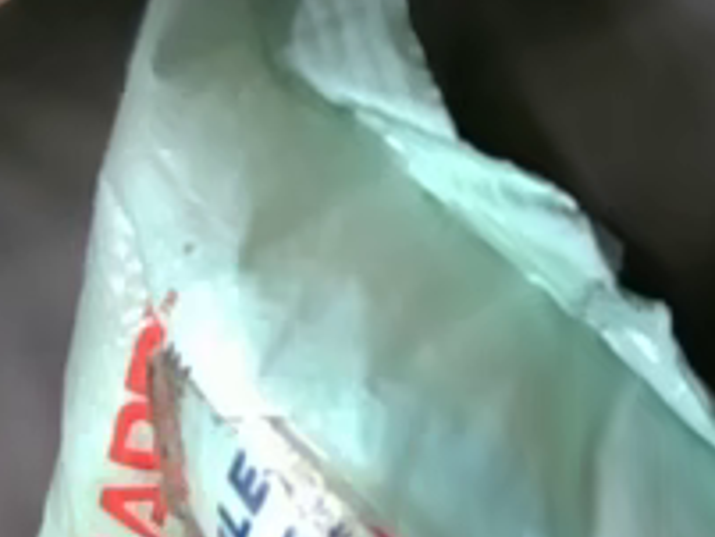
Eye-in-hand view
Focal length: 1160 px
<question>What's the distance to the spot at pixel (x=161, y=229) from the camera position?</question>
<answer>85 mm</answer>
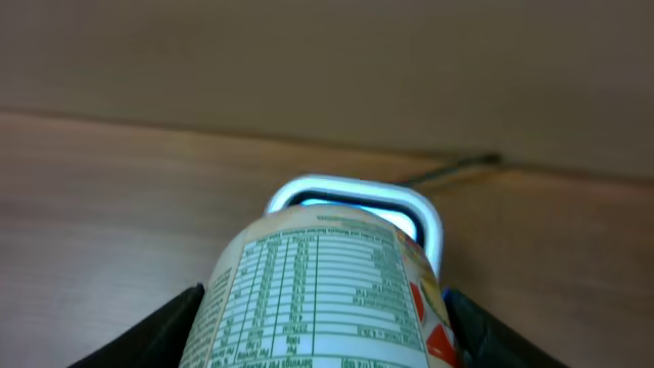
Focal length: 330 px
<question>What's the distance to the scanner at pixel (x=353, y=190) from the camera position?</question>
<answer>178 mm</answer>
